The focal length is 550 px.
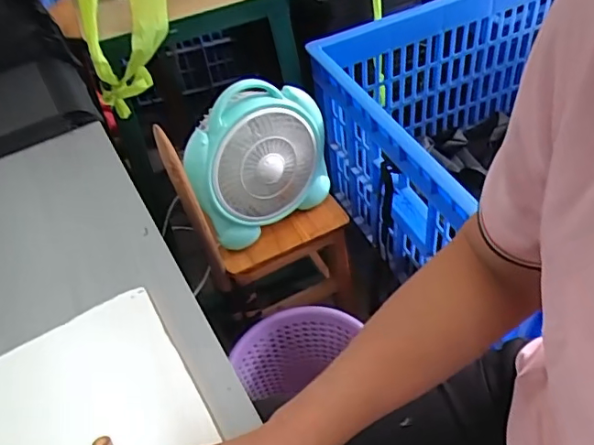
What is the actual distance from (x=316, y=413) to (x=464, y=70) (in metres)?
1.013

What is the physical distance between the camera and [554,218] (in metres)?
0.249

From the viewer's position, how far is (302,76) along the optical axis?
3.626ft

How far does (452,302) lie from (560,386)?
123 mm

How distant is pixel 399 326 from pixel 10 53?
62.4 cm

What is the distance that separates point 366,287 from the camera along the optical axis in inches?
45.01

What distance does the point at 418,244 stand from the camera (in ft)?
2.994

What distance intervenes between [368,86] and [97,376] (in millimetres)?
842

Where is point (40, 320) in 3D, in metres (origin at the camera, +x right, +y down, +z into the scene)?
(-0.219, 0.084, 0.472)

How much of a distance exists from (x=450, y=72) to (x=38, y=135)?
849 mm

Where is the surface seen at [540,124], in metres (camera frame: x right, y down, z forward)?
(0.116, -0.046, 0.262)

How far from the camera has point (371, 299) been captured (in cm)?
116.2

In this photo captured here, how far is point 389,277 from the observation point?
1142 mm

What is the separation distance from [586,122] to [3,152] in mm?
616

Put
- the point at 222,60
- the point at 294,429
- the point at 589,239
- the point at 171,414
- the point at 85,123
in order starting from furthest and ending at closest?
the point at 222,60 → the point at 85,123 → the point at 171,414 → the point at 294,429 → the point at 589,239

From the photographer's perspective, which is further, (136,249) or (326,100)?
(326,100)

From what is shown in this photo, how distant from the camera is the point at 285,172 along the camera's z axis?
866 millimetres

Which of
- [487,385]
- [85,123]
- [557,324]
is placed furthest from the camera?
[85,123]

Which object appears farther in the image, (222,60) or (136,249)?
(222,60)

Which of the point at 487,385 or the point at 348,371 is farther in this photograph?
the point at 487,385

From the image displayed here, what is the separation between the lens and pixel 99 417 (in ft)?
1.340

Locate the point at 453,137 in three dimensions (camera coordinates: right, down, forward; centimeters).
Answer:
(34.0, -18.4, 120.0)

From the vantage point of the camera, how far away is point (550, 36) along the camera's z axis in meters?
0.248
